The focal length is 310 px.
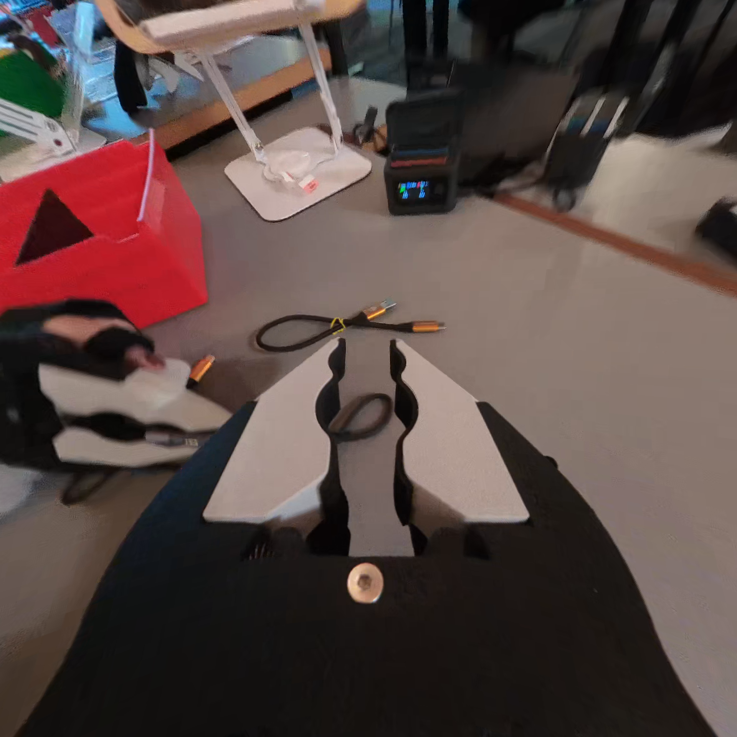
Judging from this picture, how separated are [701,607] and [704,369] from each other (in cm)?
14.2

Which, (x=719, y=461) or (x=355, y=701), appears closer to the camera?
(x=355, y=701)

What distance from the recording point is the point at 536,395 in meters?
0.218

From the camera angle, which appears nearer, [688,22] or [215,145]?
[215,145]

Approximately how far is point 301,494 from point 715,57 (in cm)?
274.1

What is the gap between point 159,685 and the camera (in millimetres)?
40

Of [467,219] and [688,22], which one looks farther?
[688,22]

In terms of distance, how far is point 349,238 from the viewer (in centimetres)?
35.2

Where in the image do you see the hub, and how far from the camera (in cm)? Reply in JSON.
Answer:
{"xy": [171, 440], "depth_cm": 18.4}

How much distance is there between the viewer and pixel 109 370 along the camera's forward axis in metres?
0.164

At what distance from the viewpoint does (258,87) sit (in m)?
0.580

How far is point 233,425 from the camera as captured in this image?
3.41 inches

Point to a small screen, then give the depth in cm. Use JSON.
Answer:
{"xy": [415, 190], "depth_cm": 32.6}

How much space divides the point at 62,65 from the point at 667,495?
1.315 m

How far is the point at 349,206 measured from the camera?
1.268 feet

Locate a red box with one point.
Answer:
(91, 239)

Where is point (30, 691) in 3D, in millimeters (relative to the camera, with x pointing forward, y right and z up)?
(184, -201, -192)

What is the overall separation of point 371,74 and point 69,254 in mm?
2851

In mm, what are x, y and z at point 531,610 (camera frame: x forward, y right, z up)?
(47, 25, -37)

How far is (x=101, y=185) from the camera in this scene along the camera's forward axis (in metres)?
0.378
